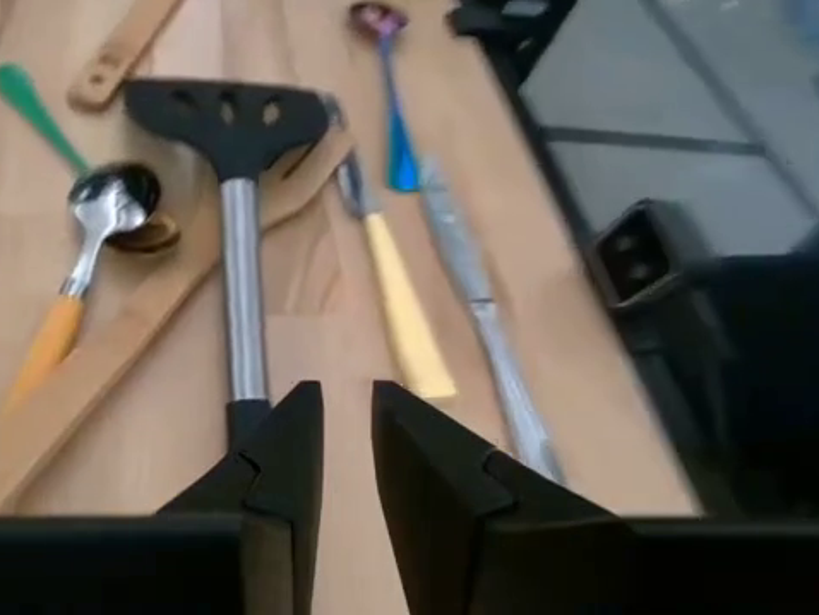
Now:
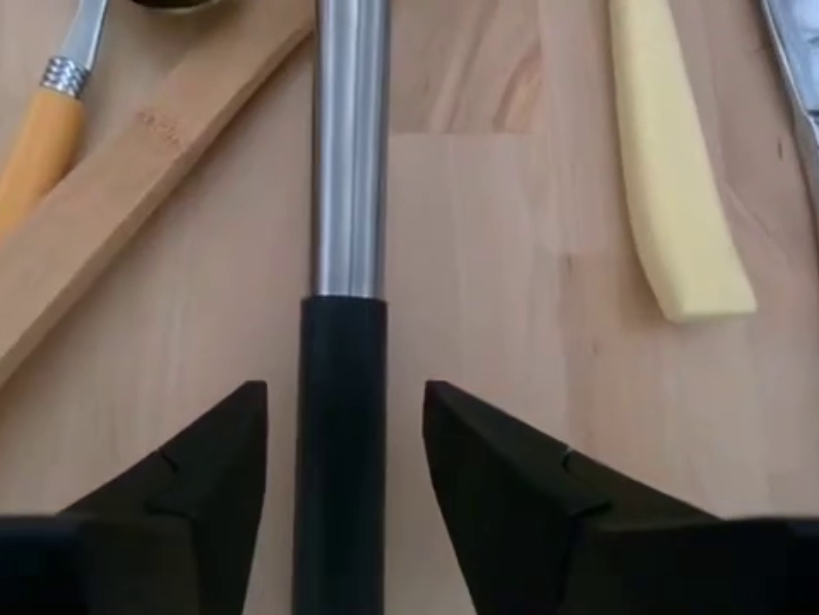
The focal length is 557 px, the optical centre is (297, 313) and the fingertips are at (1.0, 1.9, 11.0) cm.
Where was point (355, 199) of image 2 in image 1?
[250, 351]
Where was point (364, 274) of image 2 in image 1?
[259, 387]
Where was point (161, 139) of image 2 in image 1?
[138, 322]
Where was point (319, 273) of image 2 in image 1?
[233, 389]
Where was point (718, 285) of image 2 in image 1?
[438, 383]
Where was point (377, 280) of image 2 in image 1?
[266, 391]
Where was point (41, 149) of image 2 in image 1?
[58, 333]
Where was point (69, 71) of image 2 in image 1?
[76, 286]
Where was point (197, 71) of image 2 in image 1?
[154, 287]
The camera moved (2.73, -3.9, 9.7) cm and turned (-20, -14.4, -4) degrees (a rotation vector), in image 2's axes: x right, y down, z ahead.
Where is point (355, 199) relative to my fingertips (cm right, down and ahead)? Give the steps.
Match in image 1: (250, 351)
Lens distortion: small
Without the rotation = (250, 351) rotated by (20, 14.4, 4) degrees = (398, 152)
Shift in y = 152 − 199 = -47 px
Pixels from centre = 152 − 313 = -161 px
Depth = (focal length × move down − pixels from centre × move ahead) ÷ shift = (557 × (-3.9) − (-161) × 9.7) ÷ (-47) = (-2172.3 − (-1561.7)) ÷ (-47) = -610.6 ÷ (-47) = 13.0 cm
Right of the camera = (x − centre x) × depth ÷ focal length = (355 − 297) × 13.0 ÷ 557 = 1.4 cm
Down from the camera = (y − centre y) × depth ÷ focal length = (199 − 313) × 13.0 ÷ 557 = -2.7 cm
Offset = (right, down, depth) − fingertips = (1.4, -2.7, 13.0) − (1.0, 1.9, 11.0) = (0.4, -4.6, 2.0) cm
Would the fingertips close on that exact spot? no
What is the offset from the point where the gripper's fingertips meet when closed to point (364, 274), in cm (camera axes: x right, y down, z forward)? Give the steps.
Match in image 1: (259, 387)
Lens distortion: small
Without the rotation = (259, 387) rotated by (20, 14.4, 4) degrees = (404, 191)
Shift in y = 191 − 274 = -83 px
Pixels from centre = 191 − 313 = -122 px
Depth = (focal length × move down − pixels from centre × move ahead) ÷ shift = (557 × (-3.9) − (-122) × 9.7) ÷ (-83) = (-2172.3 − (-1183.4)) ÷ (-83) = -988.9 ÷ (-83) = 11.9 cm
Right of the camera = (x − centre x) × depth ÷ focal length = (364 − 297) × 11.9 ÷ 557 = 1.4 cm
Down from the camera = (y − centre y) × depth ÷ focal length = (274 − 313) × 11.9 ÷ 557 = -0.8 cm
Offset = (right, down, depth) − fingertips = (1.4, -0.8, 11.9) − (1.0, 1.9, 11.0) = (0.4, -2.7, 0.9) cm
Would the fingertips close on that exact spot? no
